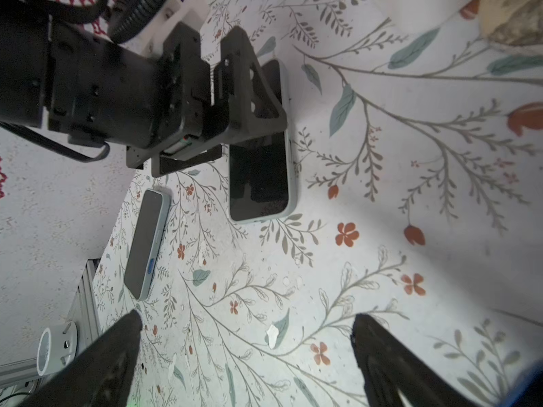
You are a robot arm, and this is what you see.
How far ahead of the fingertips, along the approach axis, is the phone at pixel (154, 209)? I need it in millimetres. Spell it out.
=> two hundred thirty-four millimetres
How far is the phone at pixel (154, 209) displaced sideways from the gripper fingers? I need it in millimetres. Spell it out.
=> one hundred forty-three millimetres left
